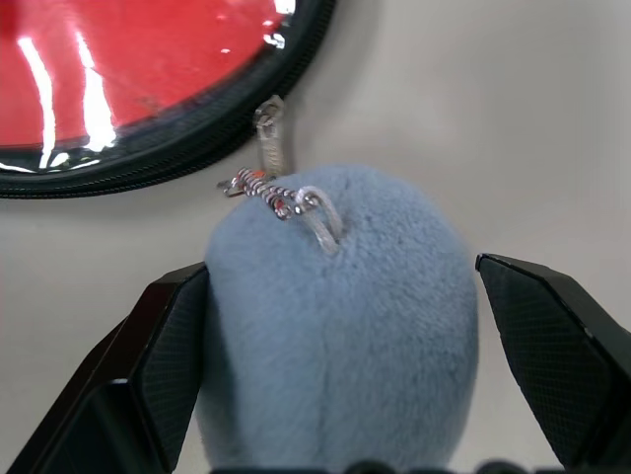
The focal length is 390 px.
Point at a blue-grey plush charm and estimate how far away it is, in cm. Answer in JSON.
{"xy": [335, 336], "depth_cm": 7.2}
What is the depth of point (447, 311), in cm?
8.0
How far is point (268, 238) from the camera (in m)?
0.082
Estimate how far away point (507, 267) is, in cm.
8.4
